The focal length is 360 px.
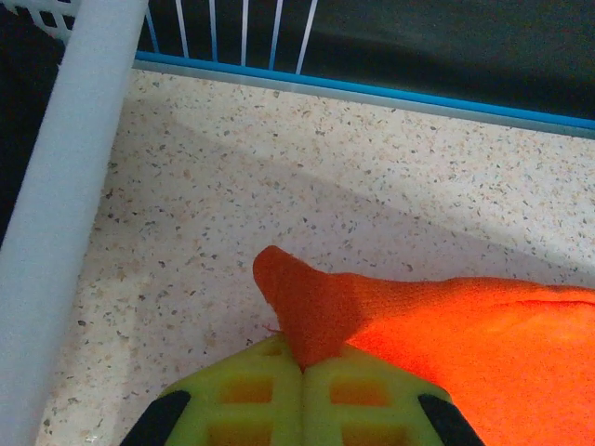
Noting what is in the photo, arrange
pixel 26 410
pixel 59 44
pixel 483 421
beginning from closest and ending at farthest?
pixel 26 410 < pixel 59 44 < pixel 483 421

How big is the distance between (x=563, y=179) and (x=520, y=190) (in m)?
0.037

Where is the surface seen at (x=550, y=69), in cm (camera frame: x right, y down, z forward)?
(16.5, -10.0, 23.3)

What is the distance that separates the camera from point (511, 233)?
0.730ft

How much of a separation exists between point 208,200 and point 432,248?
131 mm

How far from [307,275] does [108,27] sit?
87 mm

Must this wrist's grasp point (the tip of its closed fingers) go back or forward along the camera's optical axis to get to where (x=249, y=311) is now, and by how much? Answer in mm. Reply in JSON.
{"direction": "forward", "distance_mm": 91}

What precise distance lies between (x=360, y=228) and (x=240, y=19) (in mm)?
138

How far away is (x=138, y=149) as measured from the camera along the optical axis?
0.654 ft

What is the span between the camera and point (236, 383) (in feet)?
0.236

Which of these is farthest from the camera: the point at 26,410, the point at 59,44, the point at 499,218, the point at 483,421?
the point at 499,218

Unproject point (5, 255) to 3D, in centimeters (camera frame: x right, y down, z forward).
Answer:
(-6.4, 0.7, 7.8)

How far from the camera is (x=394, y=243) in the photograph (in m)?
0.208

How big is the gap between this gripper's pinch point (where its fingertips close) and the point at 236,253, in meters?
0.105

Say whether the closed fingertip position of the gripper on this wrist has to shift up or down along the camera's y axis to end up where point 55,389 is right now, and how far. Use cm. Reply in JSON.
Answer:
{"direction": "down", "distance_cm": 4.1}

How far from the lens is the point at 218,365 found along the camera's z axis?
7.4 centimetres

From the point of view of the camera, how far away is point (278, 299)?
94 mm

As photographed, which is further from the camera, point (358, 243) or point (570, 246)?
point (570, 246)

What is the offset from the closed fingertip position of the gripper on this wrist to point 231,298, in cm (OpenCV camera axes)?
(-3.5, 0.5, 9.1)

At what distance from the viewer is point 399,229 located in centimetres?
21.1

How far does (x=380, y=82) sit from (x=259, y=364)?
0.724 feet

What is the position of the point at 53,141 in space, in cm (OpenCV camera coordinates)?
(-5.9, -2.0, 8.7)

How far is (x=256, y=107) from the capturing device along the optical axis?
0.219 meters

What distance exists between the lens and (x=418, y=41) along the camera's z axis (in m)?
0.216

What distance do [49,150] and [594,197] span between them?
30.3cm

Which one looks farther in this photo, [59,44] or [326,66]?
[326,66]
